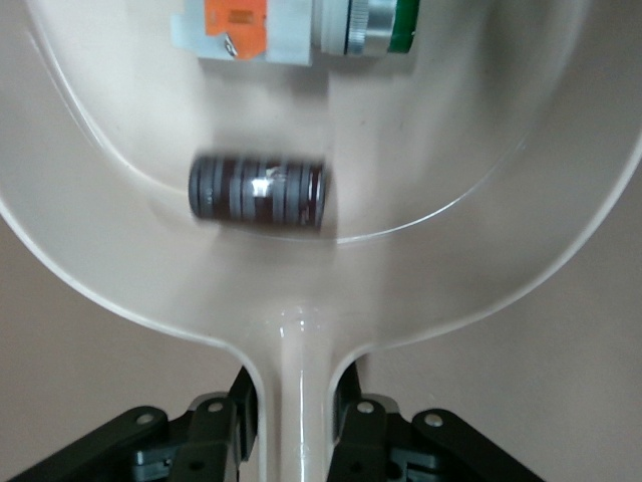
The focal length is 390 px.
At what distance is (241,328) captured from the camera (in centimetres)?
14.3

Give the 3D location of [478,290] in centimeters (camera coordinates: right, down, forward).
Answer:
(5.5, 1.6, 13.8)

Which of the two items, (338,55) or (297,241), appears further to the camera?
(297,241)

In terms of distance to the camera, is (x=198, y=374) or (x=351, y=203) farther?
(x=198, y=374)

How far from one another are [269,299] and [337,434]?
0.182 ft

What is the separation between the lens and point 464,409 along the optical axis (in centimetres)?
21.2

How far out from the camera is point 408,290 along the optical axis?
15.2 centimetres

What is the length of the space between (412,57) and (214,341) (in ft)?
0.444

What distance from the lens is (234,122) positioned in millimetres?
170

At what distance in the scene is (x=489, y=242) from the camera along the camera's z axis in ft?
0.490

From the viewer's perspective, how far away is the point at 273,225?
6.61 inches

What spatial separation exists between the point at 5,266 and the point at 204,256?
0.433 ft

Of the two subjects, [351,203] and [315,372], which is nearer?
[315,372]

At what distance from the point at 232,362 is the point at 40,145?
0.455 ft

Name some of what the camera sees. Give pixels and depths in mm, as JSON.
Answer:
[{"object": "dark block", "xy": [258, 194], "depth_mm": 159}]

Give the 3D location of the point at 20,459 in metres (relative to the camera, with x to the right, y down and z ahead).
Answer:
(-0.202, 0.142, 0.258)

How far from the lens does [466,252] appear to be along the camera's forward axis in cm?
15.2

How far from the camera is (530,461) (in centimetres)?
21.9
